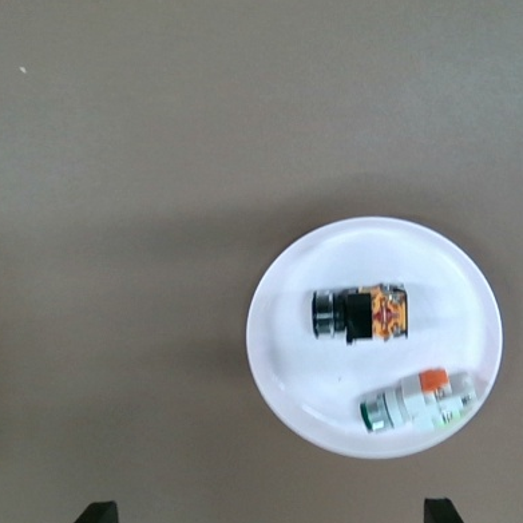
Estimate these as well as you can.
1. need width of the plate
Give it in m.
0.189
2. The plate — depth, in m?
0.411
